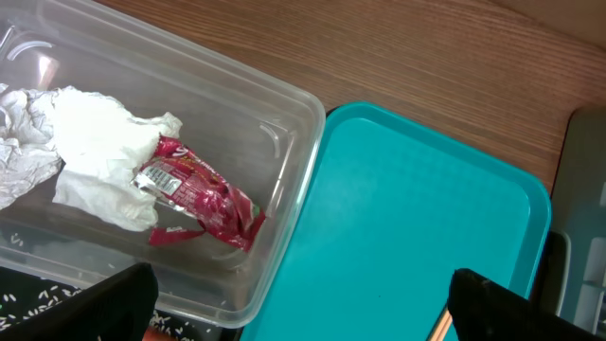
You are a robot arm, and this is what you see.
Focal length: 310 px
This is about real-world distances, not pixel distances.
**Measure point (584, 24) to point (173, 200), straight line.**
52.3 cm

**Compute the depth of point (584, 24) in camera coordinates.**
38.5 cm

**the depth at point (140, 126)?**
24.7 cm

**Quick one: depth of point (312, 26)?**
34.7 cm

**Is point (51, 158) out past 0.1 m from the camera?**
yes

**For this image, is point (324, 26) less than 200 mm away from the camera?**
no

